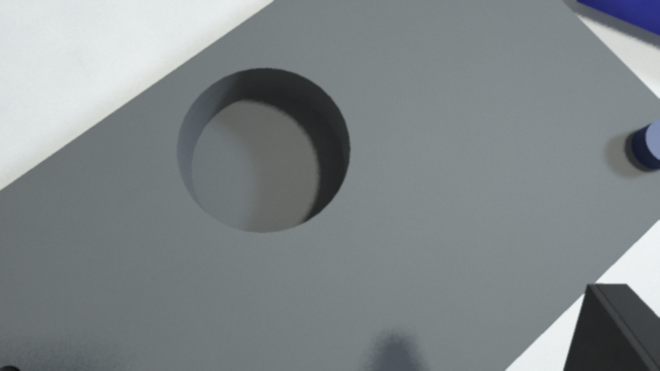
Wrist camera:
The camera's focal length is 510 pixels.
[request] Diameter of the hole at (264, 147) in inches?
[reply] 1.9 in
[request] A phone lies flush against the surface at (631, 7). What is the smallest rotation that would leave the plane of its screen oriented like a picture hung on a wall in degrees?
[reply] 0 degrees
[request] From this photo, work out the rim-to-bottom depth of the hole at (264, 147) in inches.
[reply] 0.8 in
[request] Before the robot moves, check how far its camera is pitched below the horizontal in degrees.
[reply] 76 degrees
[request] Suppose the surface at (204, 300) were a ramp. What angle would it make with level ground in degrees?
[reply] 0 degrees
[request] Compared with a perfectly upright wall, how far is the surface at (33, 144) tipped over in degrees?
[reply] 90 degrees
